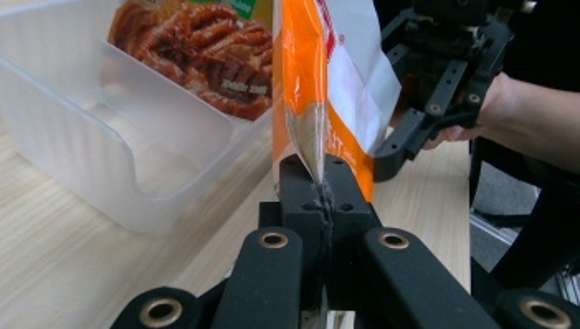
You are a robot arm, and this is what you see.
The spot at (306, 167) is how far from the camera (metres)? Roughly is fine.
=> 0.11 metres
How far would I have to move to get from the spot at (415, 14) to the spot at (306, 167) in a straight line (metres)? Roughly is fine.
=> 0.18 metres
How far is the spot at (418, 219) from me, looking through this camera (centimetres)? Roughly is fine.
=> 35 centimetres
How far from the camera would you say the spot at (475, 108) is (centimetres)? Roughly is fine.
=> 20 centimetres
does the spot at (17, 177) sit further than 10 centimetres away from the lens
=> Yes
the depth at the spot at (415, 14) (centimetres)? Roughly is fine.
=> 23 centimetres
